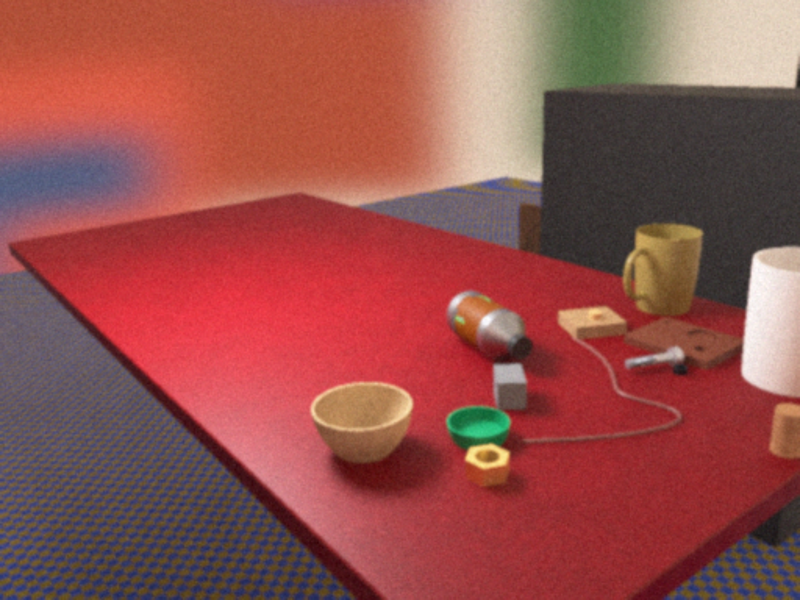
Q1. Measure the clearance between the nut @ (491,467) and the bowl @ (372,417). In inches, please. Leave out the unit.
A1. 2.7

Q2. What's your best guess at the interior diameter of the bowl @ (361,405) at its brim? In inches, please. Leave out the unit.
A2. 3.9

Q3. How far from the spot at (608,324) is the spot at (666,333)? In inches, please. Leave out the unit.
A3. 3.0

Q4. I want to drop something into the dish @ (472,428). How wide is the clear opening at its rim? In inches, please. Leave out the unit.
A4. 2.4

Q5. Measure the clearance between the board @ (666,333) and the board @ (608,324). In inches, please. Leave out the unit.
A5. 0.6

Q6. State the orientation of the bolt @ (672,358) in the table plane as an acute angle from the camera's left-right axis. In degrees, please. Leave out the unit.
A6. 15

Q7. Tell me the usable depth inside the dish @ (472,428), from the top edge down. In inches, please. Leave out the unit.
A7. 0.6

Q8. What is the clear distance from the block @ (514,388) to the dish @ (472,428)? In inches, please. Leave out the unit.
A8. 1.3

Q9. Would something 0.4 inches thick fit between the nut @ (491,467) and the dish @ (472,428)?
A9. yes

